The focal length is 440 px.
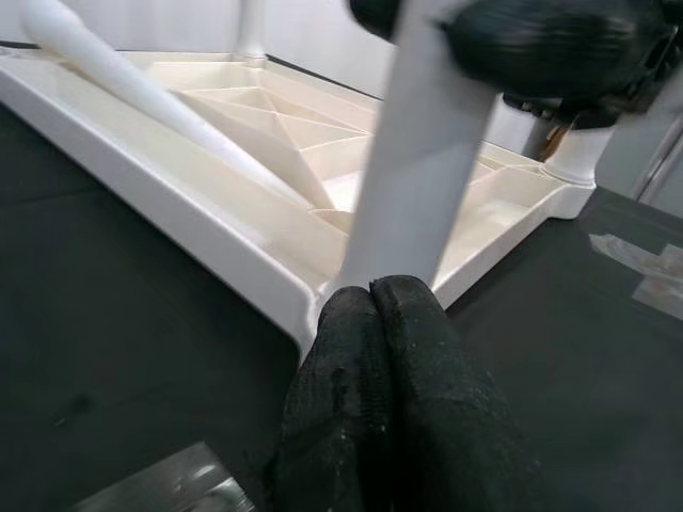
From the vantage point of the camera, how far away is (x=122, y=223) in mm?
262

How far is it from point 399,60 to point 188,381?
0.15m

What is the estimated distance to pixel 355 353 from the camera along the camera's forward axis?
0.216 feet

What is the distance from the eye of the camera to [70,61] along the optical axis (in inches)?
13.63

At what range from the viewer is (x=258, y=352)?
20.0 centimetres

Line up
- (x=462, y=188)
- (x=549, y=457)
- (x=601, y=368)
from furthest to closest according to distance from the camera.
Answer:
1. (x=601, y=368)
2. (x=549, y=457)
3. (x=462, y=188)

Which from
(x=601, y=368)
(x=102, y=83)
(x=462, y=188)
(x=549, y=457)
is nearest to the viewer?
(x=462, y=188)

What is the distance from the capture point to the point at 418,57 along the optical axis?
12.3 centimetres

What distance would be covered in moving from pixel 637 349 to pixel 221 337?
25.2 cm

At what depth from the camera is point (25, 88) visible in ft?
0.99

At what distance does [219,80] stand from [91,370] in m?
0.38

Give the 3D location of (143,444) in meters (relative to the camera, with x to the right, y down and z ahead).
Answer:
(-0.072, 0.067, 0.155)

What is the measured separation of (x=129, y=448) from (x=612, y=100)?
202 mm

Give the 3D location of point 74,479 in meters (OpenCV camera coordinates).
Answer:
(-0.088, 0.073, 0.142)

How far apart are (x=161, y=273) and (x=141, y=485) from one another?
0.380 ft

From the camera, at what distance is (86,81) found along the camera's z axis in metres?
0.34

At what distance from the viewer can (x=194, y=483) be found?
5.76 inches

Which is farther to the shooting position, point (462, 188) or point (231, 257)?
point (231, 257)

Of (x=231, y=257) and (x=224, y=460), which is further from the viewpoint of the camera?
(x=231, y=257)

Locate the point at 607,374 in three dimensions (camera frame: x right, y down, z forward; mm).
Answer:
(148, 67, 246)

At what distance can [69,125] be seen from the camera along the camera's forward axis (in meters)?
0.27

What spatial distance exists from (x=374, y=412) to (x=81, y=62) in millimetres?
390

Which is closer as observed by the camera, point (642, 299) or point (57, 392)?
point (57, 392)
